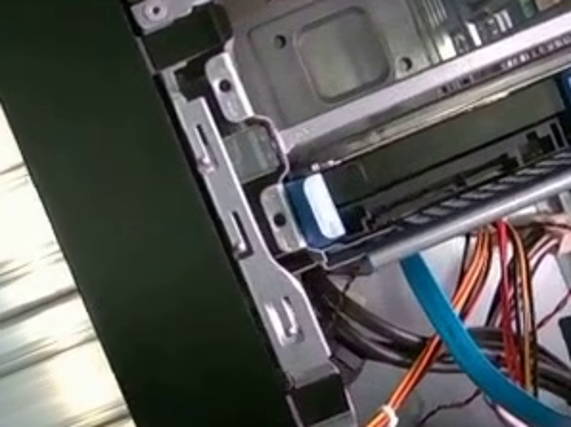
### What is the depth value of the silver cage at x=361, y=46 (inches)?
About 13.8 in.

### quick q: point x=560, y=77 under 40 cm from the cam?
Yes.

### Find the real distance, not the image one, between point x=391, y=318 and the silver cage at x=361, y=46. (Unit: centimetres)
About 12.5 cm.

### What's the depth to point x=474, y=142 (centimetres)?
About 20.2 cm.

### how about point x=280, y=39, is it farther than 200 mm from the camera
Yes.

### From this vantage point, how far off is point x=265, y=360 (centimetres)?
About 18.0 cm.

